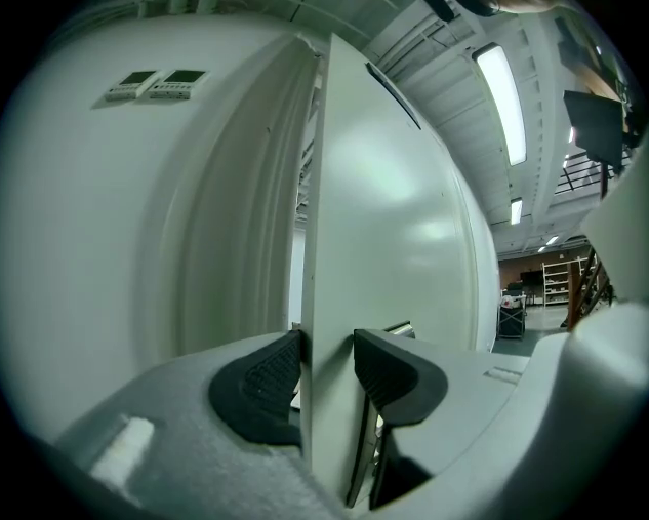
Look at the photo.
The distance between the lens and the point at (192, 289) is 4.8 inches.
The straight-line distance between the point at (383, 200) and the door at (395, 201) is 0.8 inches.
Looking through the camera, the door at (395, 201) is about 6.2 inches away.
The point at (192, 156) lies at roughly 4.9 inches from the camera.
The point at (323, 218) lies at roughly 4.5 inches from the camera.
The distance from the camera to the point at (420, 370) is 2.1 inches.
